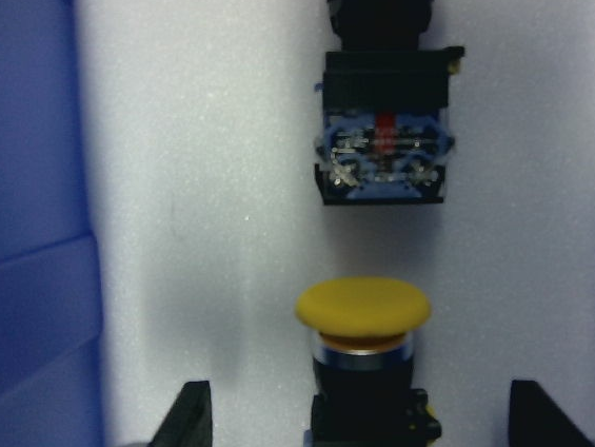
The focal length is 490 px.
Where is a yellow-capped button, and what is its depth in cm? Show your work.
Pixel: (404, 310)
Endpoints: (296, 307), (430, 307)
Size in the image = 430 - 296 = 134 px
True size ≈ 4.2 cm
Distance from the camera = focal length · true size / size in the image = 490 · 4.2 / 134 = 15.4 cm
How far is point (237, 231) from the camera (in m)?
0.17
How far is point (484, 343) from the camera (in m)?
0.18
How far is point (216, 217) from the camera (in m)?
0.17
